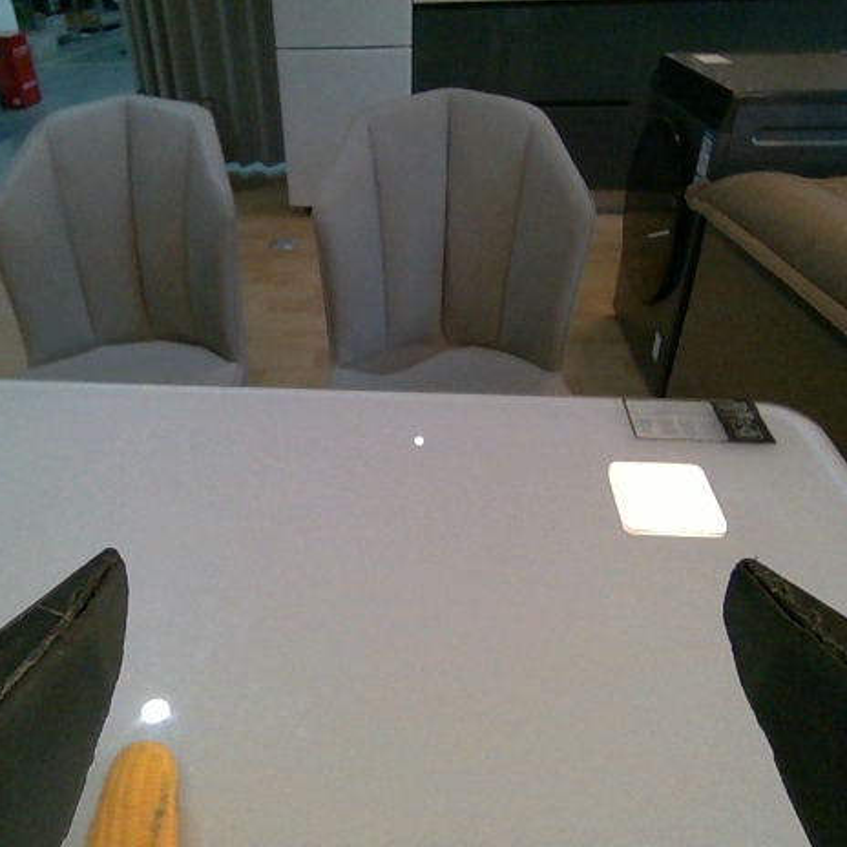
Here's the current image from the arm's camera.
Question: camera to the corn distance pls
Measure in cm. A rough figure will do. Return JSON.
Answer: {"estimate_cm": 37}

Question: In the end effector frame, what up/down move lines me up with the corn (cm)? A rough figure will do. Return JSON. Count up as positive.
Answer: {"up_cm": -29}

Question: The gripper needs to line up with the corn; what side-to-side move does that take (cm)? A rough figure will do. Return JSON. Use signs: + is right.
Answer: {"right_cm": -13}

